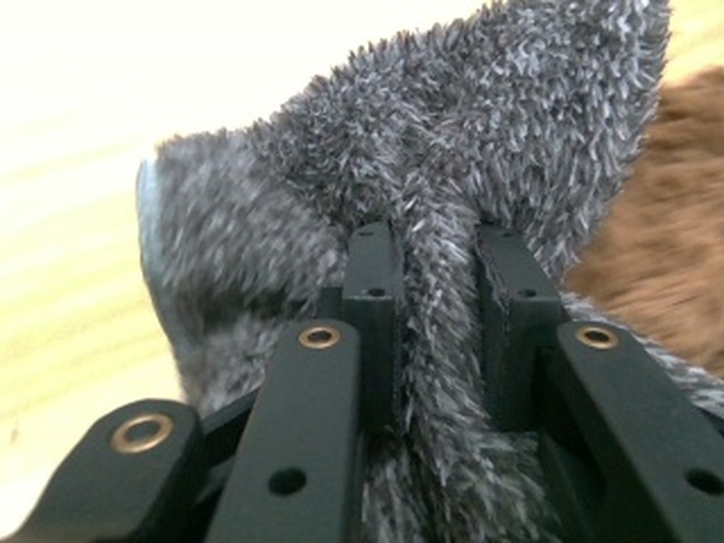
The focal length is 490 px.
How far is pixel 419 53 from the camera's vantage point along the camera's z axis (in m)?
0.12

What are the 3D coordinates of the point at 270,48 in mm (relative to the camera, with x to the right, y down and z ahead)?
(-57, -140, 313)

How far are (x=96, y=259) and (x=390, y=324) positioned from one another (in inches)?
7.47

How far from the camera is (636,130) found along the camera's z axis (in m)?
0.10

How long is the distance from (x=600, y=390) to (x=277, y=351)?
45 millimetres

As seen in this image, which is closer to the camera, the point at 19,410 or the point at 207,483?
the point at 207,483

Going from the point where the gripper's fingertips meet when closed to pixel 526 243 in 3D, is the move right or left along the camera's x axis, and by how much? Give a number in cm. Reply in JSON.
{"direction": "right", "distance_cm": 2.0}

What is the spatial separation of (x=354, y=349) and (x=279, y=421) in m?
0.02

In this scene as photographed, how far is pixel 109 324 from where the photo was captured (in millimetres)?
210

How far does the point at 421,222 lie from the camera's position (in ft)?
0.33

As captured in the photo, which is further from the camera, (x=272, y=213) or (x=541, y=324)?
(x=272, y=213)

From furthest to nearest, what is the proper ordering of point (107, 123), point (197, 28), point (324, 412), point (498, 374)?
point (197, 28) > point (107, 123) > point (498, 374) > point (324, 412)

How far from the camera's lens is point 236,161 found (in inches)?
4.64

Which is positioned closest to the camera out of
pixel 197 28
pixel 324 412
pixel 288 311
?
pixel 324 412

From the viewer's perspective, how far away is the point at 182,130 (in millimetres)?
270

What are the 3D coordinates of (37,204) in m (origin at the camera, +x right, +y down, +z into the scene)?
(-0.151, -0.031, 0.240)

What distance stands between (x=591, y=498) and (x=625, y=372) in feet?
0.06

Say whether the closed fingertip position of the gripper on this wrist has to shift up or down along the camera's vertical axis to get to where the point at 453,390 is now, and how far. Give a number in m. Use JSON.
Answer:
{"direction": "down", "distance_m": 0.025}

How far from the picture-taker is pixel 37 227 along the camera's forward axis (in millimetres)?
234

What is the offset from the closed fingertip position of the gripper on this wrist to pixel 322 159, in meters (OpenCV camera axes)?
(-0.022, -0.022, 0.010)

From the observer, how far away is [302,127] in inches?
4.84

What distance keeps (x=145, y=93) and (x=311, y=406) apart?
0.28 meters

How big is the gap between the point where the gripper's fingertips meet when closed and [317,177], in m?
0.03

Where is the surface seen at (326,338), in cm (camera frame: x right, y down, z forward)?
(-0.5, 1.0, 7.7)

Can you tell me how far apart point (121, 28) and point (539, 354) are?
1.106 ft

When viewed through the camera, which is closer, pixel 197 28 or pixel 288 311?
pixel 288 311

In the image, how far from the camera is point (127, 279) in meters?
0.22
